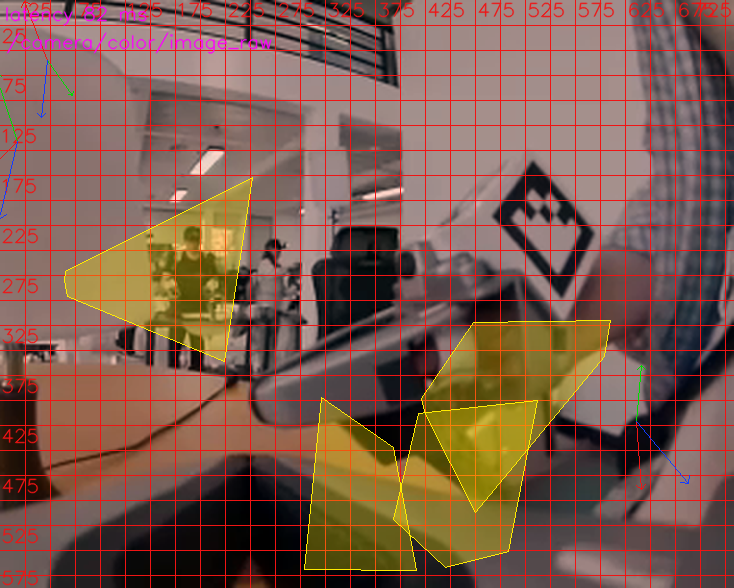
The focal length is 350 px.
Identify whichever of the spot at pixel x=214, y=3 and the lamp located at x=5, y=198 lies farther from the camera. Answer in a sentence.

The spot at pixel x=214, y=3 is the farther one.

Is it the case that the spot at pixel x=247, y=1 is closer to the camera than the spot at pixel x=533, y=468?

No.

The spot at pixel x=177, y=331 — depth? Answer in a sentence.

The spot at pixel x=177, y=331 sits about 2.46 m away.

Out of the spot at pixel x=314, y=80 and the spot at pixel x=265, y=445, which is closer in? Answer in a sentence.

The spot at pixel x=265, y=445 is closer to the camera.

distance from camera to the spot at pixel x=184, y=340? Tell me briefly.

Maybe 2.60 m.

